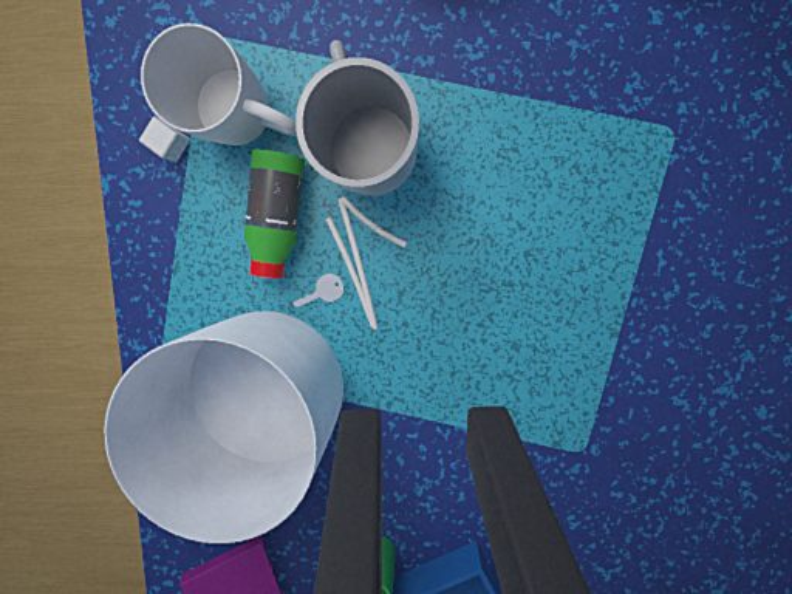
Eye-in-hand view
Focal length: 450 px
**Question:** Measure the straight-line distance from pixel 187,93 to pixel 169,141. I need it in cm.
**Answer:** 4.5

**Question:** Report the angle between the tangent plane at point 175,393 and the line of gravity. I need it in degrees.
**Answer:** 1

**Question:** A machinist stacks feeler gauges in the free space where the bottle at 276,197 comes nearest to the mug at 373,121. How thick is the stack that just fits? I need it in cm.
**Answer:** 1.7

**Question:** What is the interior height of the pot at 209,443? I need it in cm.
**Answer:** 11.8

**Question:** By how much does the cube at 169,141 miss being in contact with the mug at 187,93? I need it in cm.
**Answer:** 1.5

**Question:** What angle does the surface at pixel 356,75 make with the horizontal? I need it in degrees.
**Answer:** 89

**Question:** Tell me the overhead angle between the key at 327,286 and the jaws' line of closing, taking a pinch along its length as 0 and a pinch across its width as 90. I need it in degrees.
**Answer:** 15

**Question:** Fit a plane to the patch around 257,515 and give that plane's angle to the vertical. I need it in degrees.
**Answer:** 0

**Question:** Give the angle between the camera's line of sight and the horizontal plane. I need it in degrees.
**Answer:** 82

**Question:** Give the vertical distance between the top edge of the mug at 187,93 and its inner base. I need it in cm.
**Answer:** 7.5

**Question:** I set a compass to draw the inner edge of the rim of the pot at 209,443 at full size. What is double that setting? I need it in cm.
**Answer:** 15.5

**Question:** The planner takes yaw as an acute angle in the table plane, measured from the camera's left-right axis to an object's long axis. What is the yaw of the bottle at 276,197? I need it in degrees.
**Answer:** 82

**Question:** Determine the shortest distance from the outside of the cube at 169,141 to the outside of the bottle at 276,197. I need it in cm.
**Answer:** 7.0

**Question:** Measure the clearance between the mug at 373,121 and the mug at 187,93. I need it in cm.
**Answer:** 1.3

